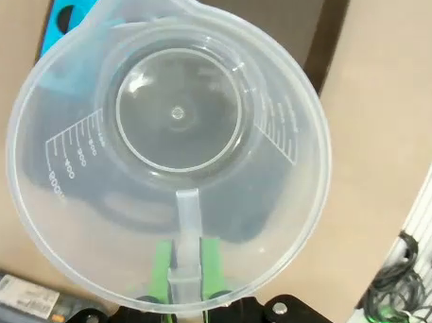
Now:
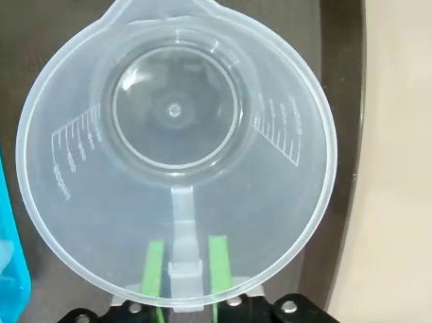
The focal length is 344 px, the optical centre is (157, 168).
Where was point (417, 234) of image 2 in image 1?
[364, 149]
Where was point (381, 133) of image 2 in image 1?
[350, 62]
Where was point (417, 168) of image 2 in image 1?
[370, 97]
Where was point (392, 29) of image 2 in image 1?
[371, 6]
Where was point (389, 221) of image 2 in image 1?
[346, 127]
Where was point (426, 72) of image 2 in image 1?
[388, 39]
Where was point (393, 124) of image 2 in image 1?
[359, 60]
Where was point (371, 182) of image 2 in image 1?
[338, 91]
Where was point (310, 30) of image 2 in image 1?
out of view
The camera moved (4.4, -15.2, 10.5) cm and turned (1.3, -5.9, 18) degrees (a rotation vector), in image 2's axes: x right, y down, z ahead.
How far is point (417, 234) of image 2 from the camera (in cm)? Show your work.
Same point in image 1: (364, 149)
Lens distortion: too large to triangulate
Depth by eye ≈ 22.9 cm
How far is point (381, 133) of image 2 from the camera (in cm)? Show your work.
Same point in image 1: (350, 62)
Lens distortion: too large to triangulate
Depth by eye ≈ 20.4 cm
